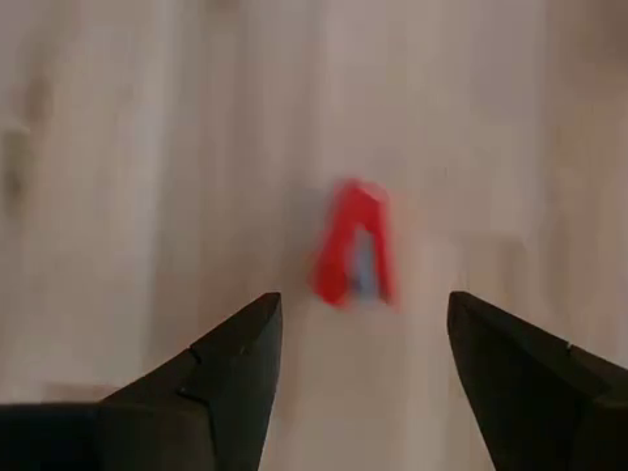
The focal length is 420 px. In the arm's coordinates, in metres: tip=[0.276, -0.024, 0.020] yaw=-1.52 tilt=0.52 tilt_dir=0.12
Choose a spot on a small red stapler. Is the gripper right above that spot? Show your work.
Small red stapler: at (352, 262)
Going straight down, the gripper lands at: (366, 305)
Error right in the picture ≈ -0.004 m
Error up in the picture ≈ 0.014 m
Picture right, in the arm's axes = (cos(yaw), sin(yaw)) = (cos(-1.52), sin(-1.52)) = (0.051, -0.999)
Picture up, in the arm's axes = (-sin(yaw), cos(yaw)) = (0.999, 0.051)
Move = error right × picture right + error up × picture up = -0.004 × (0.051, -0.999) + 0.014 × (0.999, 0.051) = (0.014, 0.005) m
Goal = tip + move = (0.276, -0.024) + (0.014, 0.005) = (0.290, -0.019) m
Length of the move = √(0.014² + 0.005²) = 0.015 m
Lined up (within 0.02 m)? 0.015 < 0.02, so yes
